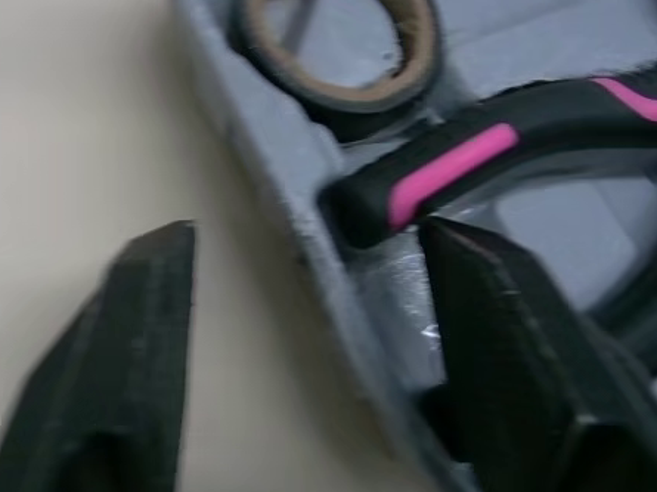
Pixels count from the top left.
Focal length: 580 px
Given the spot at (536, 331) and the black tape roll at (337, 12), return the one closer to the camera. spot at (536, 331)
Estimate the camera's range to the spot at (176, 401). I need it in meters. A rough figure will do. Just the number. 0.08
What distance separates the spot at (265, 12) from the camera, in meters? A rough figure will do. Just the number. 0.11
If you measured straight from the black tape roll at (337, 12) to the spot at (176, 401) with a ruler, what would you get, in meters? A rough figure will do. Just the number. 0.08
At what distance from the camera does the spot at (521, 271) appear, in meters? A rough figure will do. Just the number. 0.08
